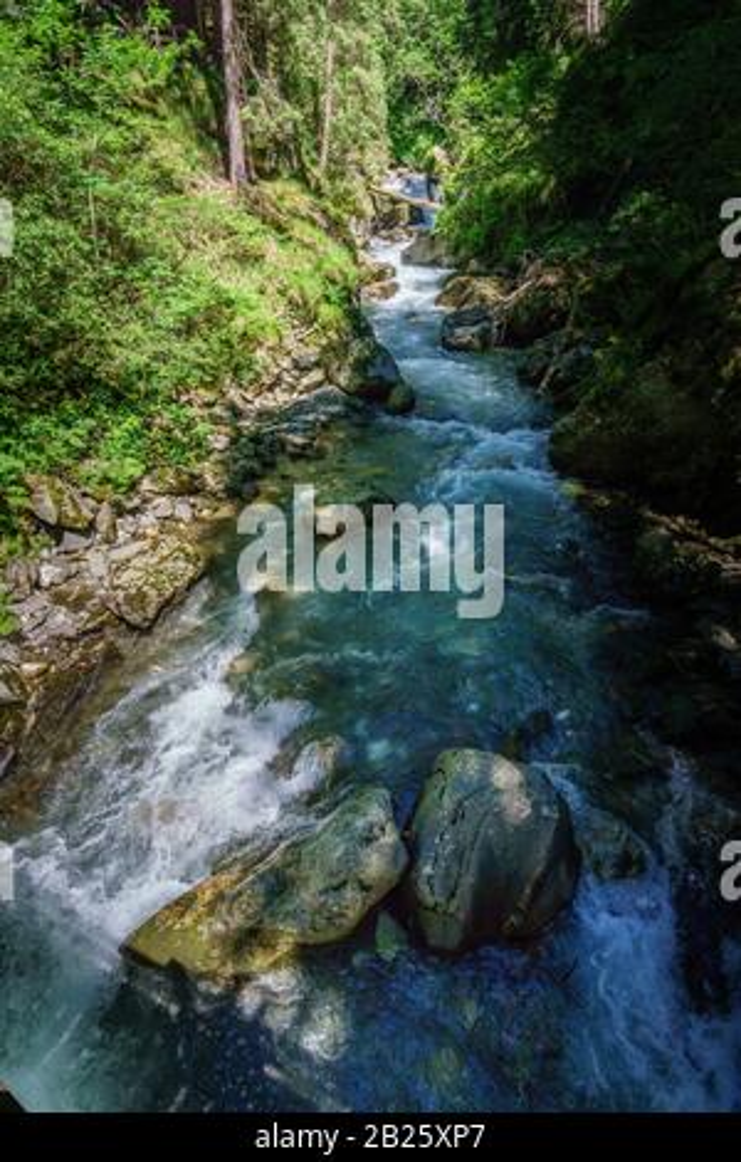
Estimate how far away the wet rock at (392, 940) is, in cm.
415.6
